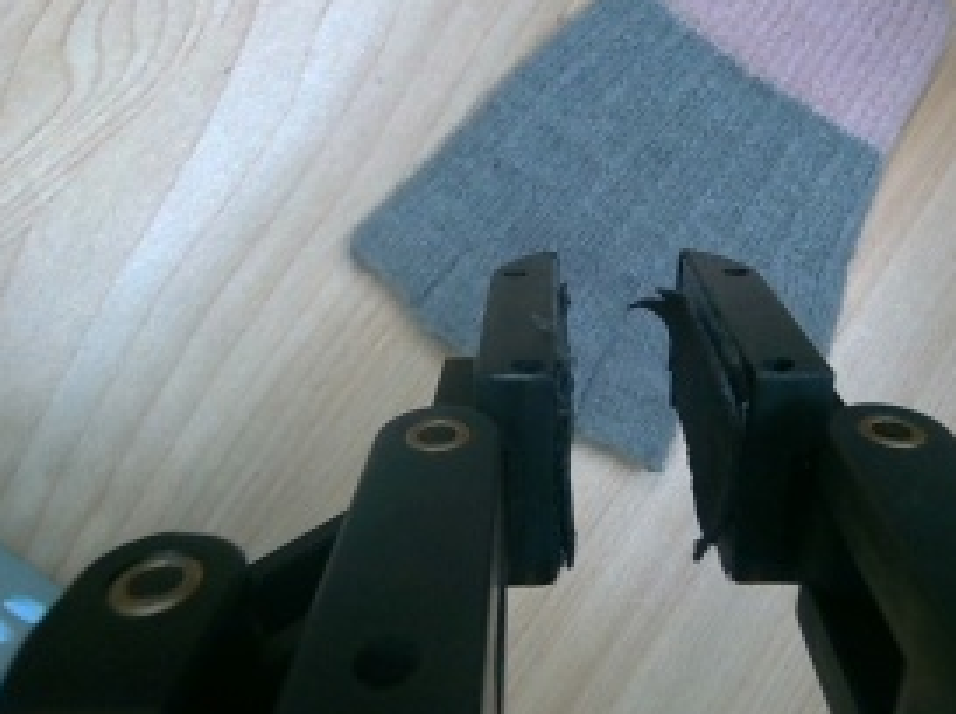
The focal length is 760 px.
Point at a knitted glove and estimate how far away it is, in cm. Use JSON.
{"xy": [688, 131], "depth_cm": 19.0}
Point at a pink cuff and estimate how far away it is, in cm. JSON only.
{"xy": [831, 26], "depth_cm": 19.7}
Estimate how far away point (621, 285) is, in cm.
18.4
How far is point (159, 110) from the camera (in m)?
0.181
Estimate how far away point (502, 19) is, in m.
0.201
